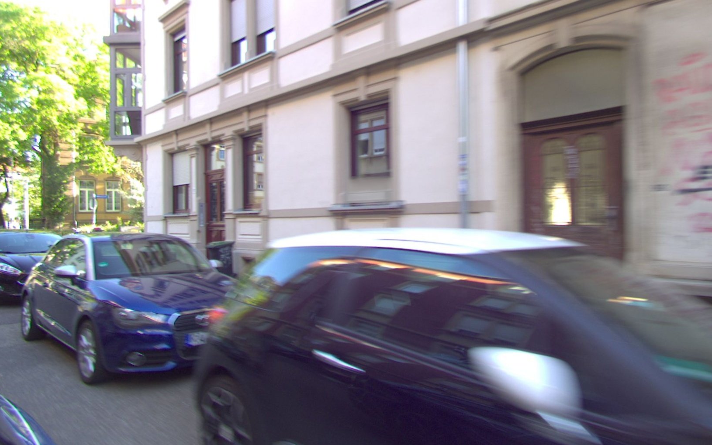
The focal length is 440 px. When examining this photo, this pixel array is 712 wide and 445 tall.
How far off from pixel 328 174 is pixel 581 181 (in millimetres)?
4417

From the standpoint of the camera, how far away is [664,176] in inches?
179

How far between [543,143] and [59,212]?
42796 millimetres

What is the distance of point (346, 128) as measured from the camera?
26.2 feet

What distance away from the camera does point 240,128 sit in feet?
33.4

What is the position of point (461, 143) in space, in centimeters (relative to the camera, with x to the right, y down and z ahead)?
(153, -112, 625)

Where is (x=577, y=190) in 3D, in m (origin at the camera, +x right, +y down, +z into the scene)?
(2.76, -0.38, 5.30)

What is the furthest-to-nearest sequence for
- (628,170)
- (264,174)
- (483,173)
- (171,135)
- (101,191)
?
(101,191) → (171,135) → (264,174) → (483,173) → (628,170)

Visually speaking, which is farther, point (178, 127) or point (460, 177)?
point (178, 127)

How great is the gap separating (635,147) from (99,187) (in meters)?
47.9

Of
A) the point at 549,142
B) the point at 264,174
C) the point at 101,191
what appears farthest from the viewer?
the point at 101,191

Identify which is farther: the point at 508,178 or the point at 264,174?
the point at 264,174

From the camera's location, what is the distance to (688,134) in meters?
4.39

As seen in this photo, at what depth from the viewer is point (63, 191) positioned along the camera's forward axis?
38.3m

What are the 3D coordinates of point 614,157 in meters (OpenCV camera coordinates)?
(3.06, -0.74, 5.01)

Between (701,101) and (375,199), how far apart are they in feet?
15.8

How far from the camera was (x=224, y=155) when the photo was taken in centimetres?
1066

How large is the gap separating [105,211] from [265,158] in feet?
135

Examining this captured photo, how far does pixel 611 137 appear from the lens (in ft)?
16.7

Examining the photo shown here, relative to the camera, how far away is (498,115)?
5.83 metres

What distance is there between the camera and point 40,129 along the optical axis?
1220 inches

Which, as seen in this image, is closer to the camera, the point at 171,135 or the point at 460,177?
the point at 460,177

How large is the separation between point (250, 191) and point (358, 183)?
12.1 feet
